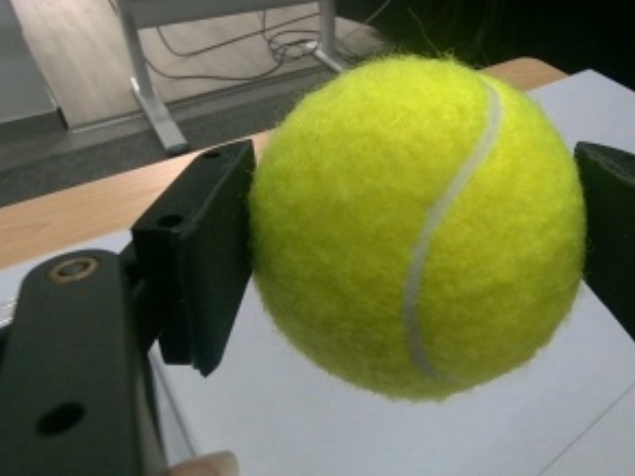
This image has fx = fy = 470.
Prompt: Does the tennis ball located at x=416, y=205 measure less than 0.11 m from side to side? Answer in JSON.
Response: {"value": true}

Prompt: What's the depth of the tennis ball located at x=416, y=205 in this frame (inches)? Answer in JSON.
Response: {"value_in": 3.1}

